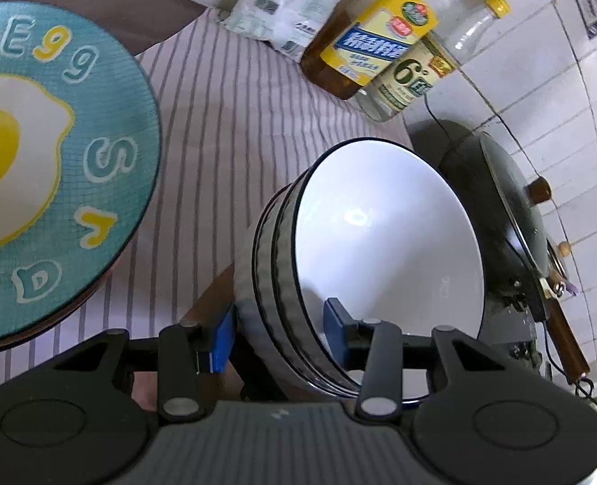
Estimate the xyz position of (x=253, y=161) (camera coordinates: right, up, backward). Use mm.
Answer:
(-35, 63, -257)

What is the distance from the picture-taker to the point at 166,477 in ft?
0.134

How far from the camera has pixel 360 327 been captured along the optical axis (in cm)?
11.3

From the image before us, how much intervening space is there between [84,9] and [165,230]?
0.739 feet

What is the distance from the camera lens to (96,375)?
6.4cm

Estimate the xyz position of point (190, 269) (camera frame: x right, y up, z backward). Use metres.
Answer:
(-0.064, -0.016, -0.192)

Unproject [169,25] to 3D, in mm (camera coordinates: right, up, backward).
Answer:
(-121, 208, -258)

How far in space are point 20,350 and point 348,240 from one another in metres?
0.192

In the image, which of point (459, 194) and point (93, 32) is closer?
point (93, 32)

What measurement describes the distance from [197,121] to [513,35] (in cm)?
46.9

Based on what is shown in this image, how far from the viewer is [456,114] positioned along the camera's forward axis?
517 mm

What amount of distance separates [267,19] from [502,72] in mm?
391

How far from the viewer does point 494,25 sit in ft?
1.134

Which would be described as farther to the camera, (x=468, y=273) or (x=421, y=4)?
(x=421, y=4)

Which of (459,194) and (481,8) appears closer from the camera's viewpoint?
(481,8)

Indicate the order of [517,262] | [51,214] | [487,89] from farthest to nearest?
[487,89], [517,262], [51,214]

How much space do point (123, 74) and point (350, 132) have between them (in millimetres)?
275

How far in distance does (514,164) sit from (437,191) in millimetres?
418

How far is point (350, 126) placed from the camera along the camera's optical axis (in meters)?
0.382

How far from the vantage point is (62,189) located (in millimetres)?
134

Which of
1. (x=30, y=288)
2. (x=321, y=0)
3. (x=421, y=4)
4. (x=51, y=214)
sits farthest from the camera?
(x=321, y=0)

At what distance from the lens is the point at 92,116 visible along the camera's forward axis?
0.498 feet

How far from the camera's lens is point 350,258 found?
0.673 feet
